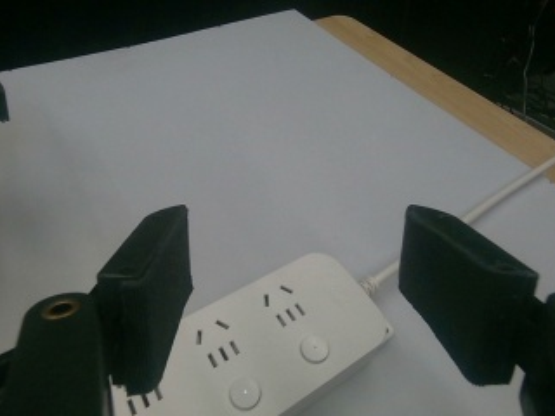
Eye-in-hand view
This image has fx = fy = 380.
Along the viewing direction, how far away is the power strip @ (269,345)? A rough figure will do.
8 in

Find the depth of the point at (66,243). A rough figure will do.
10 in

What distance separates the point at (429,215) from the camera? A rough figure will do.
4 in

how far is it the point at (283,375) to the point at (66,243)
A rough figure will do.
7 in

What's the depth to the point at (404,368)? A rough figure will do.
9 in

